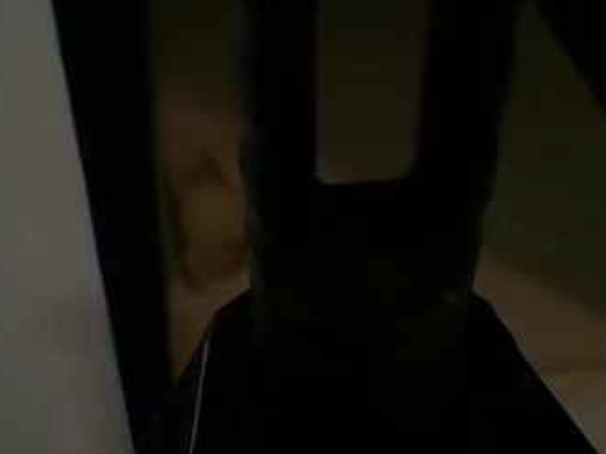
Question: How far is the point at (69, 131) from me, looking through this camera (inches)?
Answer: 11.7 inches

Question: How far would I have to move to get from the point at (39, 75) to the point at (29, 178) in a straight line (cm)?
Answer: 5.6 centimeters

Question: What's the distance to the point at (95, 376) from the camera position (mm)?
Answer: 436 millimeters

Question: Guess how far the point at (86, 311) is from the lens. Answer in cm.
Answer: 38.8 centimeters

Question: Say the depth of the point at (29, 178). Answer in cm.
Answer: 31.2 centimeters

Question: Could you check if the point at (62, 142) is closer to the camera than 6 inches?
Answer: no

